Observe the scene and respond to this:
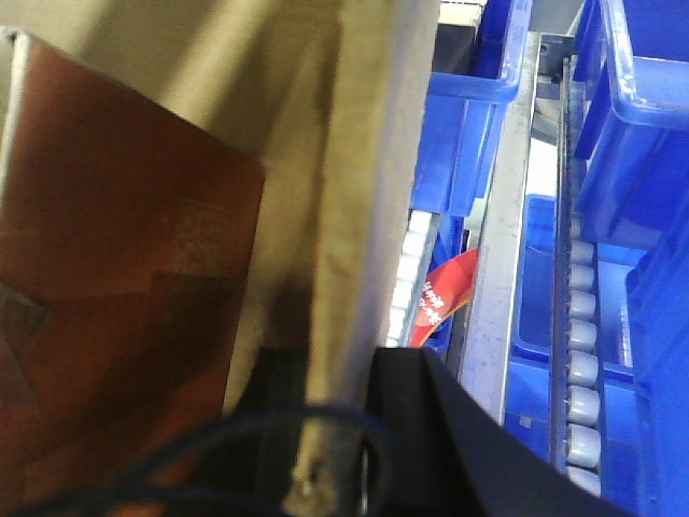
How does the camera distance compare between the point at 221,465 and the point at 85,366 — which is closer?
the point at 221,465

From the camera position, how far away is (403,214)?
161 millimetres

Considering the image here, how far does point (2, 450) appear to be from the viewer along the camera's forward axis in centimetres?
10.3

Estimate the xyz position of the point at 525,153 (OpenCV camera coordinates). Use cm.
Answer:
(20.3, -9.9, 60.2)

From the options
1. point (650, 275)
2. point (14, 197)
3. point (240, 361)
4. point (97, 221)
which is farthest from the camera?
point (650, 275)

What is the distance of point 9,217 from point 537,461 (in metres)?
0.101

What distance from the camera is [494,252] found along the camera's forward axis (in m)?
0.523

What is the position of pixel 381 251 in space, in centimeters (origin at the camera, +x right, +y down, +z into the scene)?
(0.6, 0.2, 9.4)

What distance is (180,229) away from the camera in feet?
0.557

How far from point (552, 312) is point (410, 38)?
47.3 centimetres

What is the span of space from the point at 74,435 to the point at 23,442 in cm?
1.7

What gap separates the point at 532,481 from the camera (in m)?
0.069

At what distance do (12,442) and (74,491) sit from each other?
0.031 meters

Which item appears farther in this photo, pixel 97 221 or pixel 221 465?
pixel 97 221

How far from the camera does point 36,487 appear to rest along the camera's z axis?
0.130 m

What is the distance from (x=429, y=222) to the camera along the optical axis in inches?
22.95

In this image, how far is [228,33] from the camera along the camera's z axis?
25.8 centimetres

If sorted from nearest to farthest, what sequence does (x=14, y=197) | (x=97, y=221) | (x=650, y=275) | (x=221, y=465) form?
(x=221, y=465) < (x=14, y=197) < (x=97, y=221) < (x=650, y=275)

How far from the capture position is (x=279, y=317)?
0.252 metres

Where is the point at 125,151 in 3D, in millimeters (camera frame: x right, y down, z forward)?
(-55, -23, 134)

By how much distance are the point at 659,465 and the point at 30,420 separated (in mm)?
420

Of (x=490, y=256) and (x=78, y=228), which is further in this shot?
(x=490, y=256)

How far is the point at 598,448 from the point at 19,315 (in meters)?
0.447
